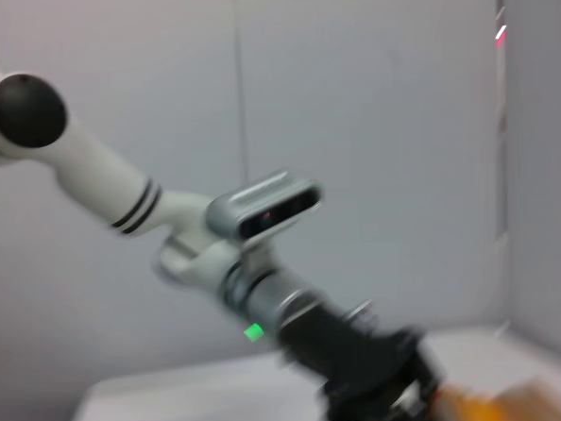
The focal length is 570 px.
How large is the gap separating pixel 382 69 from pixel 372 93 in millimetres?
43

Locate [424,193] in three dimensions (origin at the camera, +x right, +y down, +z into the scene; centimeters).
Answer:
(24.6, -3.0, 97.7)

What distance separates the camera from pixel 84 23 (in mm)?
824

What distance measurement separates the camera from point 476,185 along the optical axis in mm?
1000

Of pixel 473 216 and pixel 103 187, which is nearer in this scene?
pixel 103 187

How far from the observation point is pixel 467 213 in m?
1.003

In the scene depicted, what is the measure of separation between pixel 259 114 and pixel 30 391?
1.759 feet

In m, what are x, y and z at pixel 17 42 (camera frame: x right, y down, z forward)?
(-0.365, -0.234, 0.807)

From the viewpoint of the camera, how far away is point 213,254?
0.586m

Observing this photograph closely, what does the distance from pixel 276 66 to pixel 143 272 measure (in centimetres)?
37.8

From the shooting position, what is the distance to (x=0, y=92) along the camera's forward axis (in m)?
0.482

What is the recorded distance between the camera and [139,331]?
88.8 centimetres

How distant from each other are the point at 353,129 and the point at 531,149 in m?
0.288

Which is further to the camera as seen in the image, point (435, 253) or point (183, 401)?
point (435, 253)

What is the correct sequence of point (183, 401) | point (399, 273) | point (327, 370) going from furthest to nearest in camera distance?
point (399, 273) → point (183, 401) → point (327, 370)

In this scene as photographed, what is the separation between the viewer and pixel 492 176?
3.299 feet

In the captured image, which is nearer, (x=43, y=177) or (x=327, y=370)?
(x=327, y=370)

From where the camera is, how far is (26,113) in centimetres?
49.2

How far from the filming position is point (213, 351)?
0.921 m

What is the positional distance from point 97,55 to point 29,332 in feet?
1.364

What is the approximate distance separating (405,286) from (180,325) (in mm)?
387

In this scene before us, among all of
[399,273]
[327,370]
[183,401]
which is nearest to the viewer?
[327,370]

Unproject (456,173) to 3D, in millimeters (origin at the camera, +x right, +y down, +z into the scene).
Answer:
(304, -65, 988)
